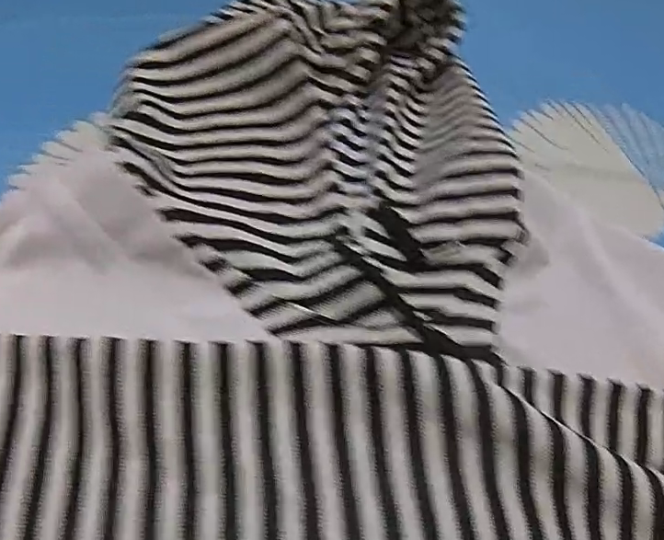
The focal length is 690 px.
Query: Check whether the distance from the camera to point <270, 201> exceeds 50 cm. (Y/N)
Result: N.
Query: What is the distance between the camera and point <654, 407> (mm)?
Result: 306
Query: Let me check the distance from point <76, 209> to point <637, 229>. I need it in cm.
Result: 34.6
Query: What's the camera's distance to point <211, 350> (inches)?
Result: 11.3
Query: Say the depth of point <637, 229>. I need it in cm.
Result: 43.1
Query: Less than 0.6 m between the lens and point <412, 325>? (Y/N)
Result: Y.
